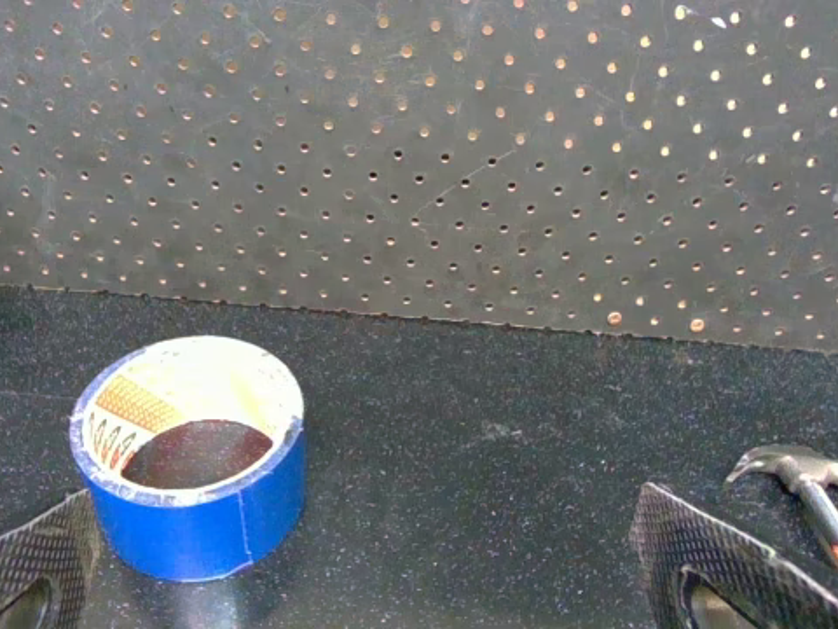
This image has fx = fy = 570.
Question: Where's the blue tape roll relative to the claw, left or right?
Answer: The blue tape roll? left.

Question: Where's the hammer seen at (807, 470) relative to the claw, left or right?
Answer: The hammer seen at (807, 470)? right.

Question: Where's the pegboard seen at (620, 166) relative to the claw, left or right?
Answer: The pegboard? right.

